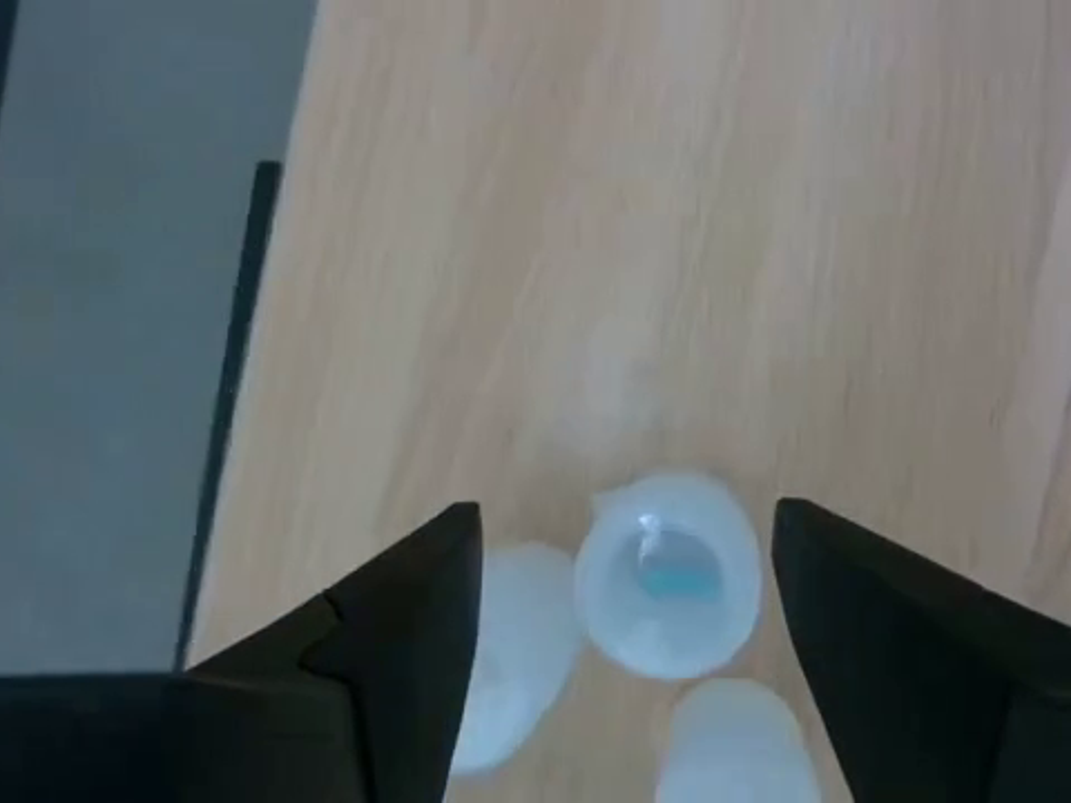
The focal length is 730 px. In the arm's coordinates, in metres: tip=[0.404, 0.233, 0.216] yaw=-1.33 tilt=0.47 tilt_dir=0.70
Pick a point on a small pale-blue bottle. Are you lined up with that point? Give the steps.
Small pale-blue bottle: at (670, 574)
Spot straight below the gripper: (638, 527)
Gap right in the picture ~ 0.005 m
Gap up in the picture ~ -0.008 m
Picture right, in the arm's axes = (cos(yaw), sin(yaw)) = (cos(-1.33), sin(-1.33)) = (0.238, -0.971)
Picture up, in the arm's axes = (-sin(yaw), cos(yaw)) = (0.971, 0.238)
Move = gap right * picture right + gap up * picture up = 0.005 * (0.238, -0.971) + (-0.008) * (0.971, 0.238) = (-0.007, -0.007) m
Goal = tip + move = (0.404, 0.233) + (-0.007, -0.007) = (0.397, 0.226) m
Distance to move = sqrt((-0.007)**2 + (-0.007)**2) = 0.010 m
Lined up (within 0.02 m)? 0.010 < 0.02, so yes
